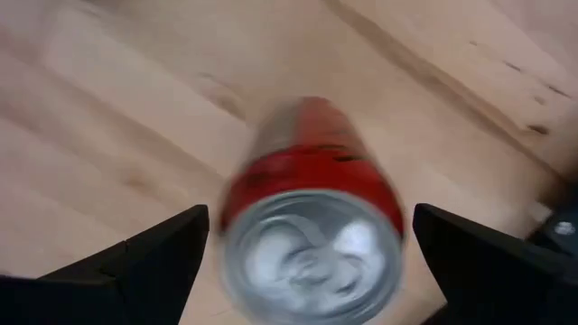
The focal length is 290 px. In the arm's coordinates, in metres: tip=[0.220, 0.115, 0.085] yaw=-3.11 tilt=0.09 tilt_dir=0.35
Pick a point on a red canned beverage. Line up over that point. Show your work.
Red canned beverage: at (312, 181)
Where the gripper would land: (314, 213)
Gap right in the image ≈ -0.001 m
Gap up in the image ≈ 0.025 m
Image right, in the arm's axes = (cos(yaw), sin(yaw)) = (cos(-3.11), sin(-3.11)) = (-1.000, -0.032)
Image up, in the arm's axes = (-sin(yaw), cos(yaw)) = (0.032, -1.000)
Move = gap right × image right + gap up × image up = -0.001 × (-1.000, -0.032) + 0.025 × (0.032, -1.000) = (0.002, -0.025) m
New position = tip + move = (0.220, 0.115) + (0.002, -0.025) = (0.222, 0.090) m
Distance to move = √(0.002² + (-0.025)²) = 0.025 m
Lined up already (within 0.02 m)? 0.025 ≥ 0.02, so no
